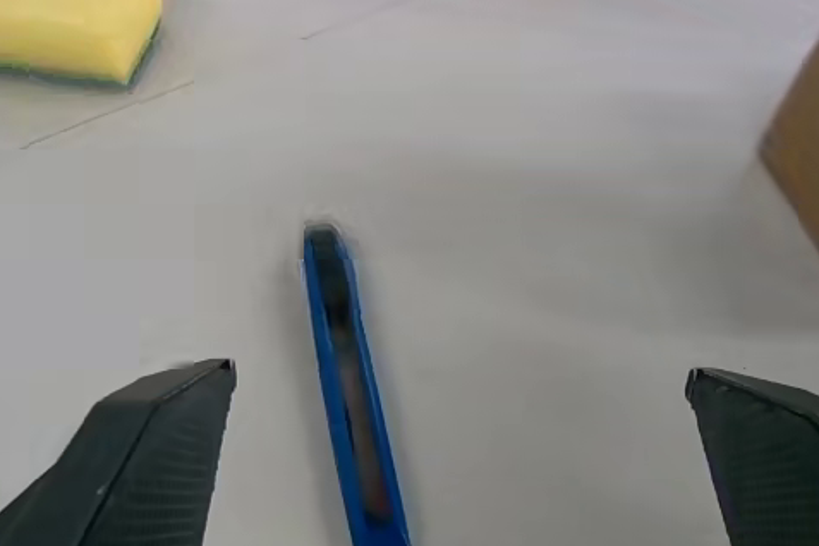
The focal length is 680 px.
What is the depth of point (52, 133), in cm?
25.4
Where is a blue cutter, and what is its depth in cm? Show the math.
Position in the image: (357, 431)
Opposite edges: (325, 405), (377, 395)
Apparent size = √((377 - 325)² + (405 - 395)²) = 53 px
Actual size ≈ 1.4 cm
Distance = focal length × actual size / apparent size = 680 × 1.4 / 53 = 18.0 cm
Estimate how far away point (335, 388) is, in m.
0.179
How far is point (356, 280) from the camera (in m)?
0.219
